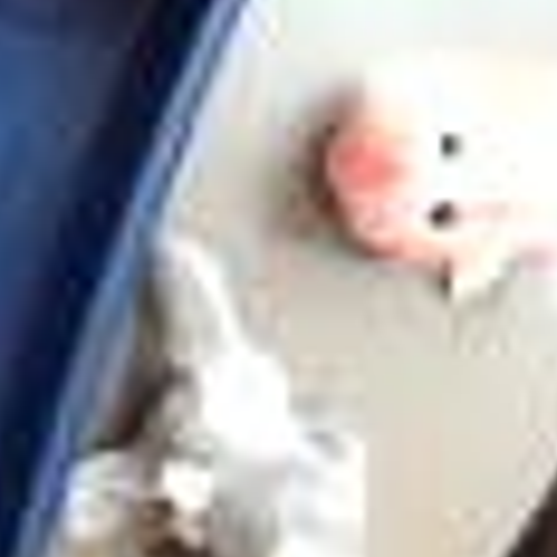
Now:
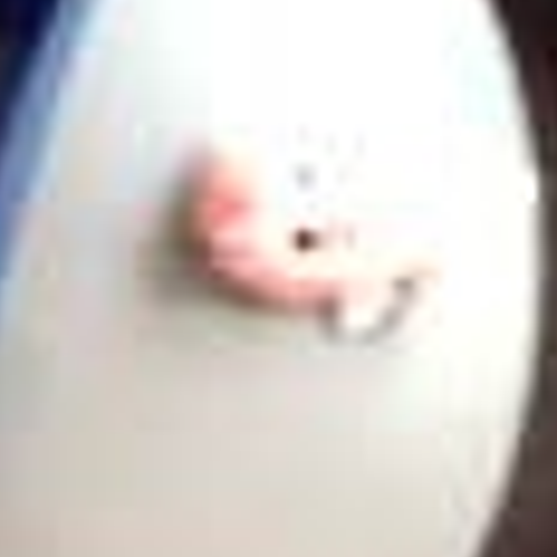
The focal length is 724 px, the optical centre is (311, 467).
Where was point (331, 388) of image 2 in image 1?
[435, 343]
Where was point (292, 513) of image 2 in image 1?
[386, 459]
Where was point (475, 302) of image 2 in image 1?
out of view
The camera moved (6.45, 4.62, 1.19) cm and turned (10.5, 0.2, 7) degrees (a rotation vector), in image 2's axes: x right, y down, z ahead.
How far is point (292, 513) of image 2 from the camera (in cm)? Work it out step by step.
In image 1: (386, 459)
Lens distortion: small
Corrected for the turn = (386, 459) rotated by (-10.5, -0.2, -7) degrees = (391, 583)
Shift in x = 391 - 292 = 99 px
Pixels from centre = 391 - 311 = 80 px
Depth = (focal length * move right - pixels from centre * move ahead) / shift = (724 * 6.45 - 80 * 1.19) / 99 = (4669.8 - 95.2) / 99 = 4574.6 / 99 = 46.2 cm
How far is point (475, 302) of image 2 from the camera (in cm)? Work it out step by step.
In image 1: out of view, so can't triangulate
Depth by eye: about 50.7 cm
